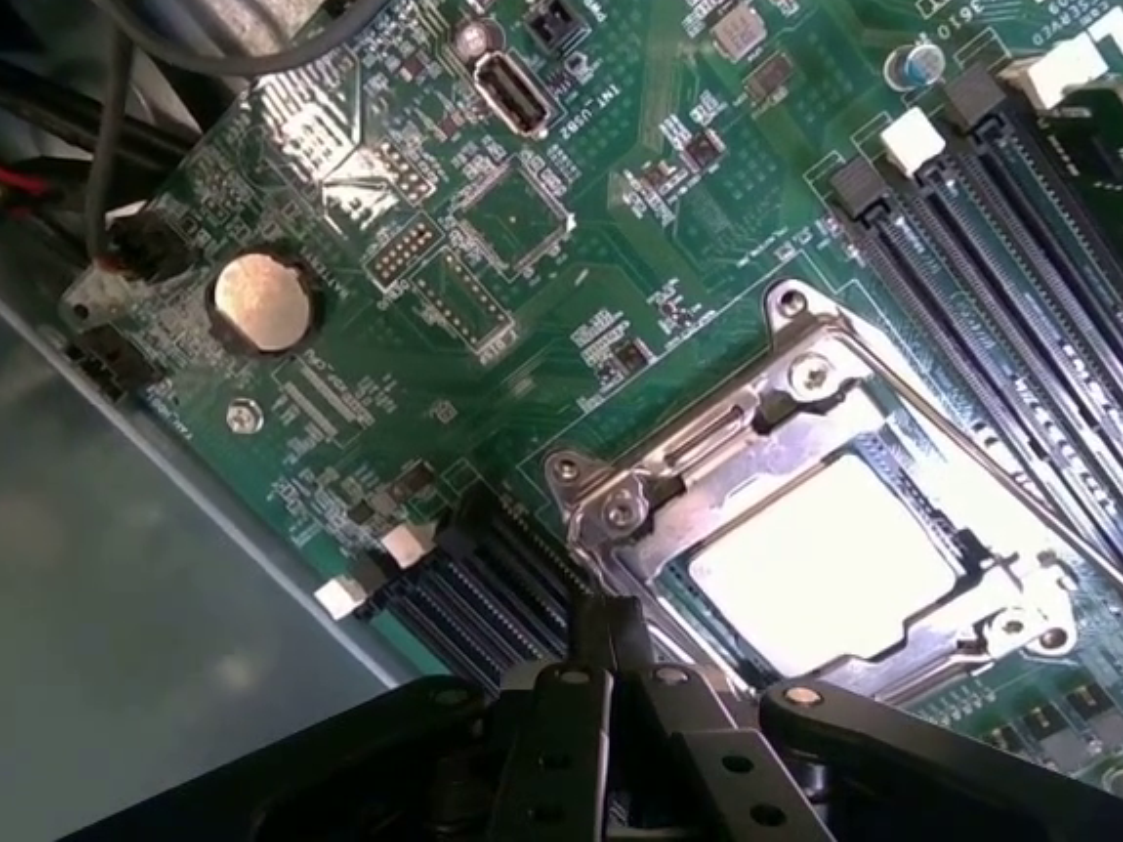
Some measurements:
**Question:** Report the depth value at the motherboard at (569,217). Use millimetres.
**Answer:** 145 millimetres

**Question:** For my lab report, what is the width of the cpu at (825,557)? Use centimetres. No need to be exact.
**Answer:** 4 centimetres

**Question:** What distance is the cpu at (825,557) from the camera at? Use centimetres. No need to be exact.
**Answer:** 15 centimetres

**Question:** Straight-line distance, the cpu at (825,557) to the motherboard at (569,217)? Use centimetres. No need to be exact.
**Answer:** 8 centimetres

